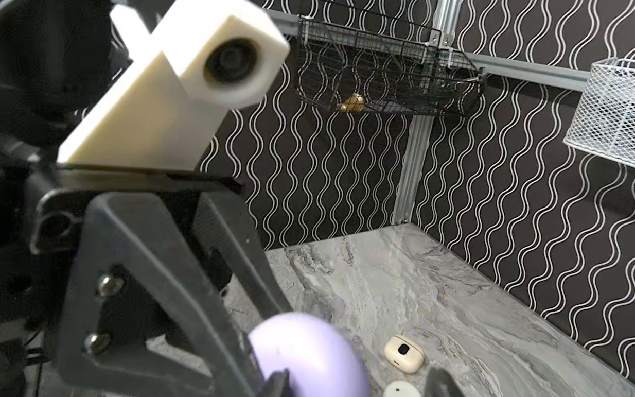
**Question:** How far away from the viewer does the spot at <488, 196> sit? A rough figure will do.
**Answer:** 72 centimeters from the camera.

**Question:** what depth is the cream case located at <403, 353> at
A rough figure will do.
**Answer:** 47 centimeters from the camera.

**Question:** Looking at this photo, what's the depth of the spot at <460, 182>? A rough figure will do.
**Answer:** I'd say 78 centimeters.

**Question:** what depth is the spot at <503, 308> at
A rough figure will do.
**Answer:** Roughly 61 centimeters from the viewpoint.

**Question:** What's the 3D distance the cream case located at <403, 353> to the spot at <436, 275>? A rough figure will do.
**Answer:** ~25 centimeters

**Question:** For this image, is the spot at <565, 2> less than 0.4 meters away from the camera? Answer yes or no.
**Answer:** no

